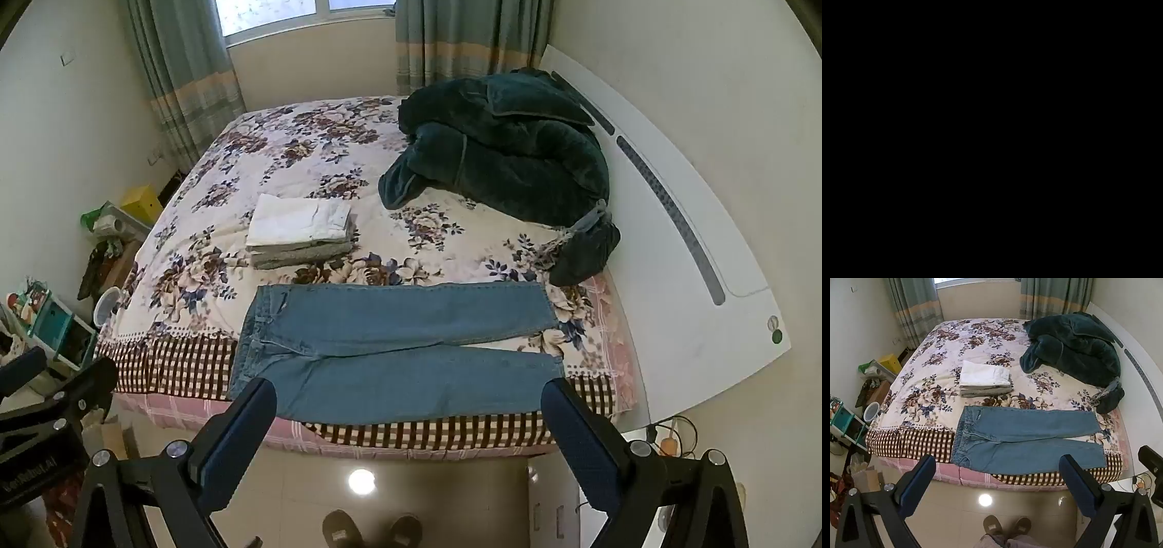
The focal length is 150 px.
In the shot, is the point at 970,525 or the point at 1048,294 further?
the point at 1048,294

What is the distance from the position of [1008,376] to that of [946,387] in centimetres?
42.1

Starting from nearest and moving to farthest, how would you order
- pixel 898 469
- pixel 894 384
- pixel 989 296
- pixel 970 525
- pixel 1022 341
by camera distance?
pixel 898 469 → pixel 970 525 → pixel 894 384 → pixel 1022 341 → pixel 989 296

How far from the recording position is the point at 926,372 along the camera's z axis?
1.065 m

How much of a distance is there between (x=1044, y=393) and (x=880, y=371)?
70.79 inches

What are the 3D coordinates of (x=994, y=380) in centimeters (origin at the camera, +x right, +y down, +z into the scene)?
(-1.5, -19.4, 86.7)

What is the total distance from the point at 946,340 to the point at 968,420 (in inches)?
38.91

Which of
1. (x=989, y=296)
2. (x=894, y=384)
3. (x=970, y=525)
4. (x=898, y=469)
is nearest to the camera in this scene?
(x=898, y=469)

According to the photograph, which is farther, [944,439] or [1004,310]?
[1004,310]

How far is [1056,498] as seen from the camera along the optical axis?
3.198 feet

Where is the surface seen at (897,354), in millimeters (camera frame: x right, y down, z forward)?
(-1615, -955, 1916)

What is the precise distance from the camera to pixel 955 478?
693 millimetres

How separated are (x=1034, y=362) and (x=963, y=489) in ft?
3.653

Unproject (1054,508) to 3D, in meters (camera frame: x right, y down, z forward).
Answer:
(0.453, 0.743, 0.927)

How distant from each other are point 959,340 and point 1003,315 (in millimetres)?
842

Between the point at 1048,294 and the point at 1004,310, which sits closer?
the point at 1048,294

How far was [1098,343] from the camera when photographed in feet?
2.716

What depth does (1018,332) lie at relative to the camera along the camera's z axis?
134.1 centimetres

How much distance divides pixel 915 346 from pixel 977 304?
4.144 feet

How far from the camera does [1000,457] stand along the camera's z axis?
70.4cm

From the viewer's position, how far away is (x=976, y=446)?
2.425ft

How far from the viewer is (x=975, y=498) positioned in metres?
1.013

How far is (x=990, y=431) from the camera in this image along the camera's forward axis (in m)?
0.787
